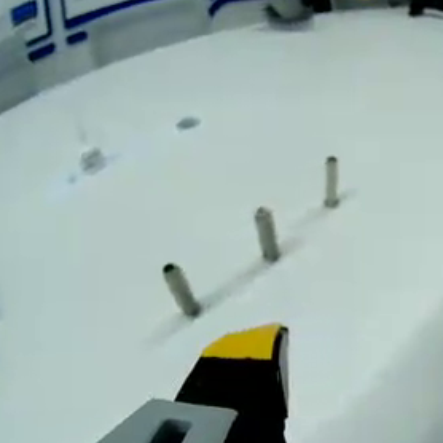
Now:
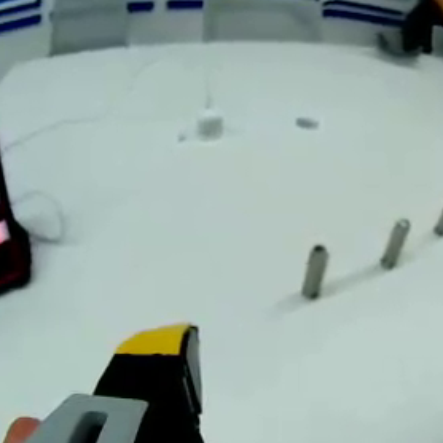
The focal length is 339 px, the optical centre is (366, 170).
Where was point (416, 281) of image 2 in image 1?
[303, 269]
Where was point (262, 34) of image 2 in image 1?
[149, 43]
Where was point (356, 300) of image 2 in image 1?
[236, 308]
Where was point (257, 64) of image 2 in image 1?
[143, 76]
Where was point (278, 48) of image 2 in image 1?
[166, 52]
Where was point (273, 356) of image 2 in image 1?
[163, 386]
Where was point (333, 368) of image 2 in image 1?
hidden
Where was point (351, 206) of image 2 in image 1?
[228, 202]
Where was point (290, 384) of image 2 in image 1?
hidden
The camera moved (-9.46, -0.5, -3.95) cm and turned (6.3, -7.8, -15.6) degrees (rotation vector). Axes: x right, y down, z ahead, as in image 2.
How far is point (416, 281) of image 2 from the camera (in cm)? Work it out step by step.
In image 1: (303, 269)
Lens distortion: too large to triangulate
Depth ≈ 32.5 cm
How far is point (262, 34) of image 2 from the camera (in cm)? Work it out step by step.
In image 1: (149, 43)
Lens distortion: too large to triangulate
Depth ≈ 100.9 cm
